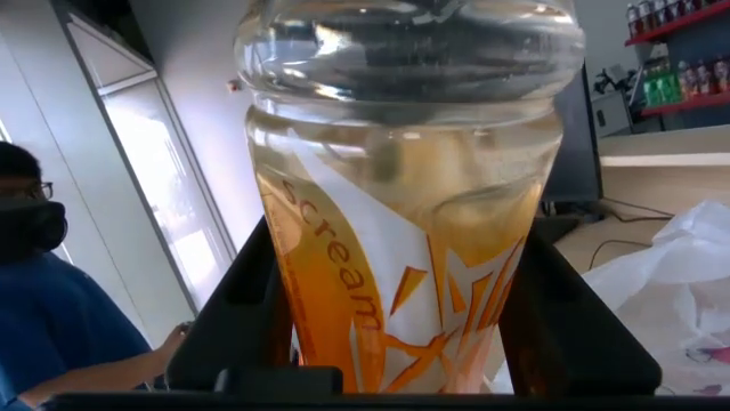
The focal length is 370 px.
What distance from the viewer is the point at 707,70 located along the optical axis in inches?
71.38

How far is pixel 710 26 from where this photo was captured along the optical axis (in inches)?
74.34

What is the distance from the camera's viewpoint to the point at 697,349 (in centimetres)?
39.2

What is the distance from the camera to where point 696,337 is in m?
0.406

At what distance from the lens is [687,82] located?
75.18 inches

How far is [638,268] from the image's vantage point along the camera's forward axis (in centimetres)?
47.7

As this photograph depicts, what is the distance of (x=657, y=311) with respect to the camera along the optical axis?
0.456 meters

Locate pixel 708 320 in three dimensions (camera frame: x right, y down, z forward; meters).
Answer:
(0.386, 0.126, 0.419)

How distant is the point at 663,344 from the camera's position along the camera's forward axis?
417 millimetres

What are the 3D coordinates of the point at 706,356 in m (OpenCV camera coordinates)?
(0.349, 0.152, 0.382)

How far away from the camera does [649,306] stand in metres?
0.465

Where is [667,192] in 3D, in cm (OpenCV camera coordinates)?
(56.0, -2.9, 68.7)
